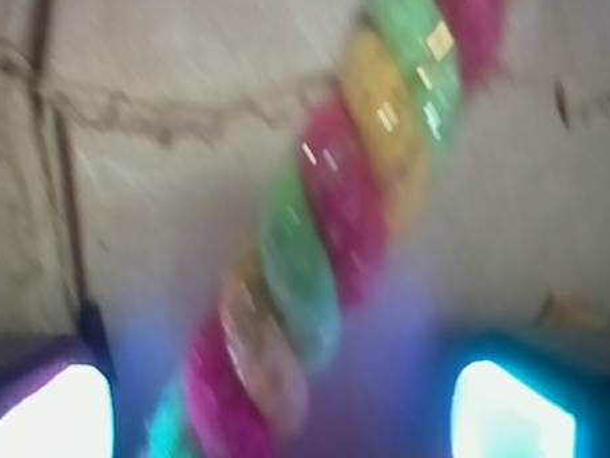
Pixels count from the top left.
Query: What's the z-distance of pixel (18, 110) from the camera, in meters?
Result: 0.068 meters
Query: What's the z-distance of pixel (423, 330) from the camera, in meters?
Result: 0.077 meters
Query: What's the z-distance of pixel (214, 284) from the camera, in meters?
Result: 0.073 meters
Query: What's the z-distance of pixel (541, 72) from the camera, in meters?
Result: 0.075 meters
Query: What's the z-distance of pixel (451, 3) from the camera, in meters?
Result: 0.073 meters
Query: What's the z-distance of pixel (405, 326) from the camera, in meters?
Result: 0.076 meters
